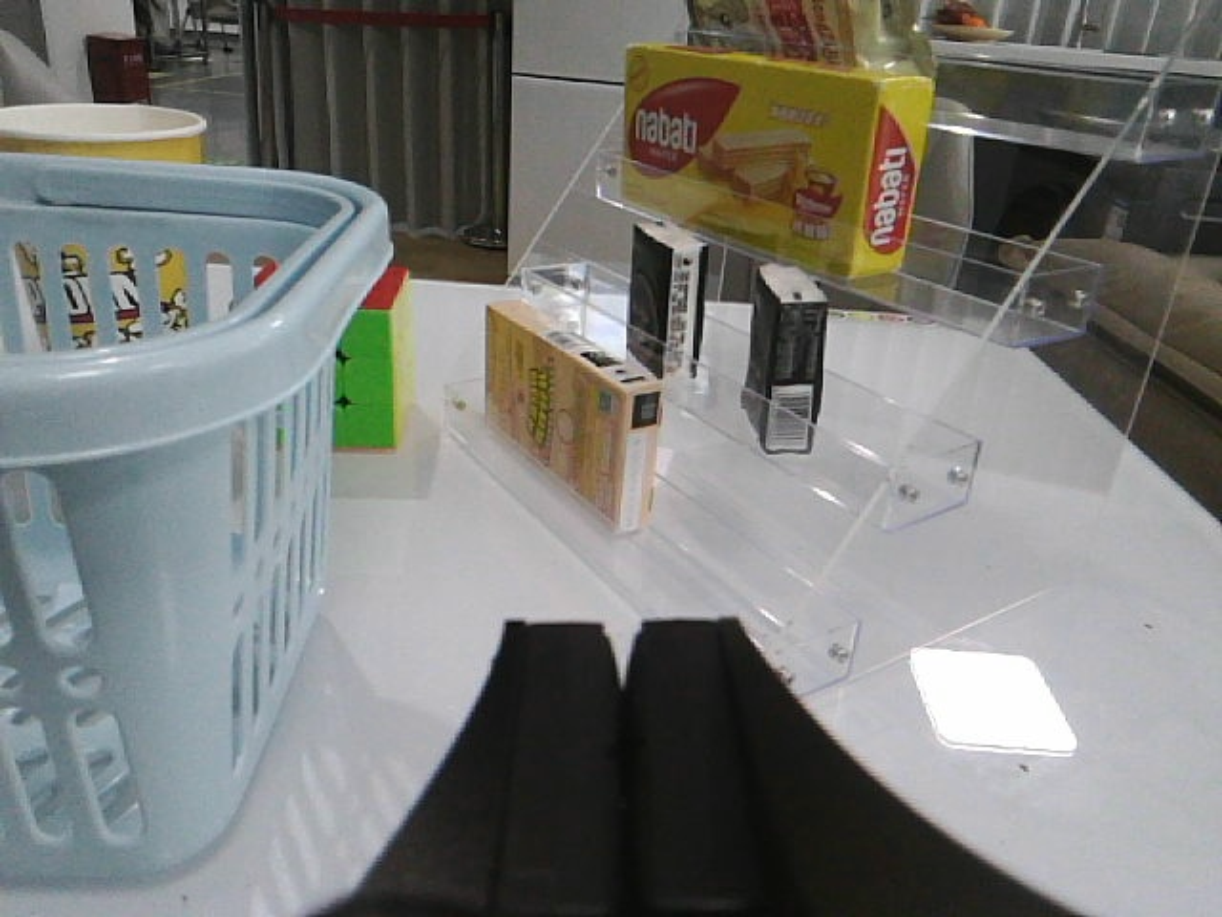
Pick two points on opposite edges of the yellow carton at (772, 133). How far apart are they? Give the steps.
Real size ≈ 9.1 cm
Edges: (757, 246), (782, 59)
Apparent size = sqrt((782 - 757)^2 + (246 - 59)^2) = 189 px
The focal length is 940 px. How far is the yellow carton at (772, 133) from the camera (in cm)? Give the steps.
Distance from the camera = focal length * real size / apparent size = 940 * 9.1 / 189 = 45.3 cm
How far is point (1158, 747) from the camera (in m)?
0.384
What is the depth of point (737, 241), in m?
0.510
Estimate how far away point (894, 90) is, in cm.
41.8
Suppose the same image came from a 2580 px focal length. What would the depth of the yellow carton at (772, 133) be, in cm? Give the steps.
Distance from the camera = focal length * real size / apparent size = 2580 * 9.1 / 189 = 124.2 cm
